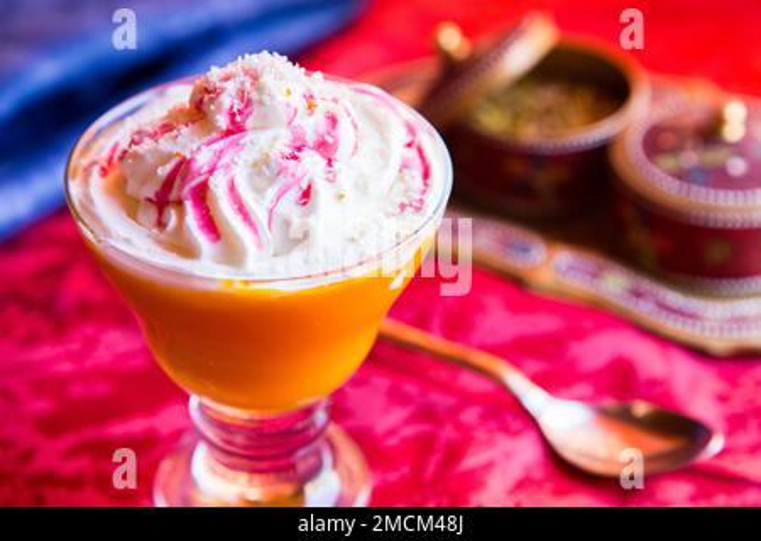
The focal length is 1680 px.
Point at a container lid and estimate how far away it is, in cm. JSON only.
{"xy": [484, 65], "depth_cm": 54.3}
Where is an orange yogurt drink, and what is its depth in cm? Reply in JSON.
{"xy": [261, 224], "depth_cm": 39.6}
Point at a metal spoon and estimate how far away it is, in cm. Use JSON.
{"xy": [584, 421], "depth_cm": 48.5}
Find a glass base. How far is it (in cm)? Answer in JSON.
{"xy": [262, 464], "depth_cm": 46.8}
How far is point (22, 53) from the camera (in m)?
0.57
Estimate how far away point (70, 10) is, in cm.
59.1
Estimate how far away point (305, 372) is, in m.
0.43
